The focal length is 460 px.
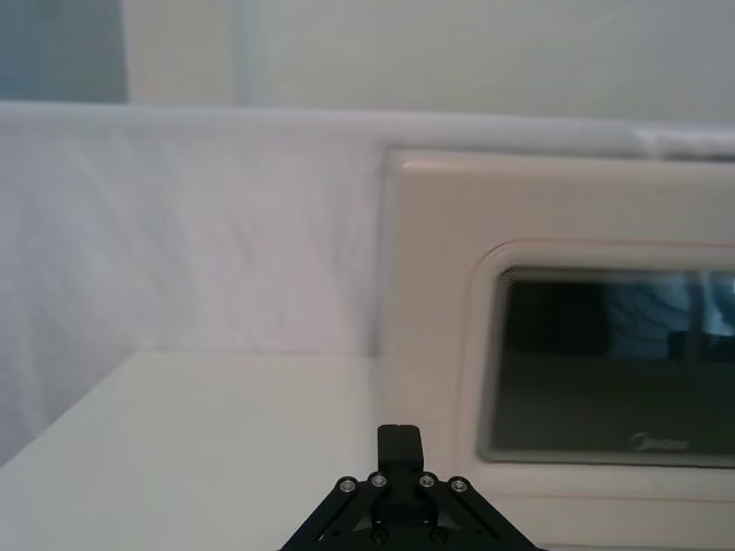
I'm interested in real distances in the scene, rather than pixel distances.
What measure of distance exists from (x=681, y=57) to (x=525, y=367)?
0.589 meters

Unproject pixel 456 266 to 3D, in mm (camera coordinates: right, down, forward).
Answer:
(43, -5, 233)

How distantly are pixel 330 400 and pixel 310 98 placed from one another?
362 millimetres

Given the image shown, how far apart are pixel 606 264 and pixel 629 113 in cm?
49.9

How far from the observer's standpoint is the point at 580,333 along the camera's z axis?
0.820 feet

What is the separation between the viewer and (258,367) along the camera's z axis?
529 millimetres

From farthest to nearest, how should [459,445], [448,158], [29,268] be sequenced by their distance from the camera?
[29,268] > [459,445] > [448,158]

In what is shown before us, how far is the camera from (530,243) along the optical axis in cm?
22.9

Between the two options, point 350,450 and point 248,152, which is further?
point 248,152

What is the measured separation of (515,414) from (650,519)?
117 mm

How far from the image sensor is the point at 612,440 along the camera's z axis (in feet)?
0.885

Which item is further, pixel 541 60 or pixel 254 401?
pixel 541 60

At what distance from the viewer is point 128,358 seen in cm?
53.0

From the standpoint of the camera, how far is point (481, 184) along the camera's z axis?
0.722ft

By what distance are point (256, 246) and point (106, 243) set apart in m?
0.172

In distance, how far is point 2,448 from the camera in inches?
23.54

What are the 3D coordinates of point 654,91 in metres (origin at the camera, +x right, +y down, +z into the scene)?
(0.383, -0.251, 0.612)

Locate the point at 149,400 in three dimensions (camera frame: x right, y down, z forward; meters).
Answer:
(-0.220, 0.124, 0.450)

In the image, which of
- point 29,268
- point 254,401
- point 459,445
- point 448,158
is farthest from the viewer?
point 29,268

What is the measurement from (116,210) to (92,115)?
0.102 m

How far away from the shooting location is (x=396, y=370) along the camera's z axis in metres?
0.251

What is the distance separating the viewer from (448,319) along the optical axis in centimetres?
24.1

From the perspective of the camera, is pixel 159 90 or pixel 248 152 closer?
pixel 248 152
